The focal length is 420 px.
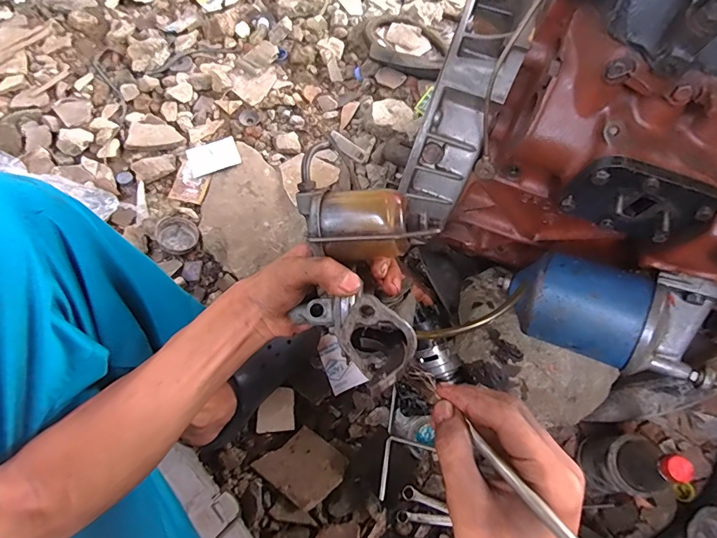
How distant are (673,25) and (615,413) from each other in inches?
20.19

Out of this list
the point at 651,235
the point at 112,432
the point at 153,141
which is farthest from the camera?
the point at 153,141

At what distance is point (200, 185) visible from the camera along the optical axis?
0.855 metres

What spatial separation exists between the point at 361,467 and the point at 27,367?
492mm

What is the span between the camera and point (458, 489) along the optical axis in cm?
23.0

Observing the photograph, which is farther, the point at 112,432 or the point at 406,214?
the point at 112,432

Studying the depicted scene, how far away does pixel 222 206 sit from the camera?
831mm

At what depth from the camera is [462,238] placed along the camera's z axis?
1.995ft

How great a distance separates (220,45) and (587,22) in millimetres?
891

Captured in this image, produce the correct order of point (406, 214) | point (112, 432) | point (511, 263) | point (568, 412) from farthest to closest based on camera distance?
point (511, 263)
point (568, 412)
point (112, 432)
point (406, 214)

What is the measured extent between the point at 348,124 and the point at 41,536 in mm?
841

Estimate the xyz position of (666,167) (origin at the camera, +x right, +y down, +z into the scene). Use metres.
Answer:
(0.263, -0.087, 0.358)

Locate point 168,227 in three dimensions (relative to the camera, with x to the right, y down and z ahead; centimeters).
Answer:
(-36.8, -8.1, 81.0)

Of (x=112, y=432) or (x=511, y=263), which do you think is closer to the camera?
(x=112, y=432)

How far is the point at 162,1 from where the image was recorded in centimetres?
104.5

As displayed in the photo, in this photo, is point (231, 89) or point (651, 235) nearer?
point (651, 235)

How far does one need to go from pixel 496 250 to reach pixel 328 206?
0.406m

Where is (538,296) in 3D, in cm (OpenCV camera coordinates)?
(20.2, 3.1, 47.1)

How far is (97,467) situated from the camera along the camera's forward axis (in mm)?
323

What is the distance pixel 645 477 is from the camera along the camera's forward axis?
0.567 metres

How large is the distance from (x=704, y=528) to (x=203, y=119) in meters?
1.147

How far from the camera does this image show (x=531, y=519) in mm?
214

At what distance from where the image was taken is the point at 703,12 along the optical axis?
0.283 m
